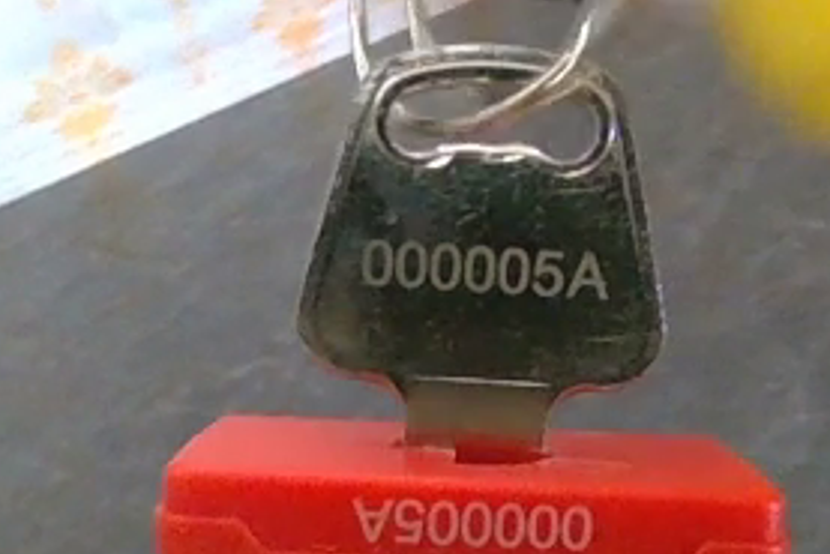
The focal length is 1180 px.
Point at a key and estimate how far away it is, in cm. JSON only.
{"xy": [477, 271], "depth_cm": 7.8}
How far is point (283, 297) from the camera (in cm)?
47.6
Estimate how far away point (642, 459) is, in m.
0.08
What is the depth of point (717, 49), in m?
0.64
